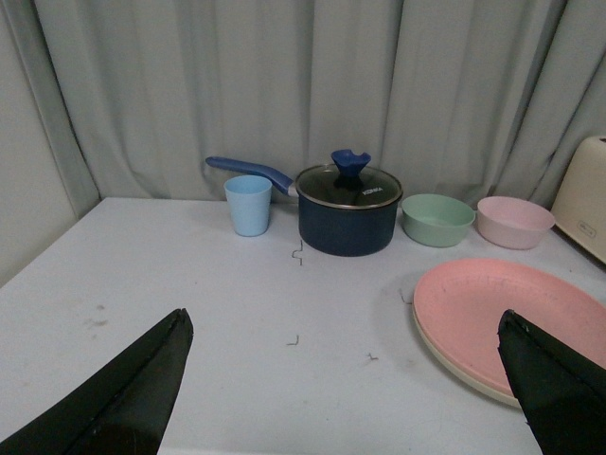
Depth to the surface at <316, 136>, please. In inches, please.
25.1 inches

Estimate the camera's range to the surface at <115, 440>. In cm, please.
6.8 centimetres

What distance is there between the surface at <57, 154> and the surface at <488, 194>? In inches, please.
29.7 inches

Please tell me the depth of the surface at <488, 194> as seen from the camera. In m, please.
0.703 metres

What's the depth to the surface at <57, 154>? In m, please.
0.610 metres

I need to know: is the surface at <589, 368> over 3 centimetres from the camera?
yes

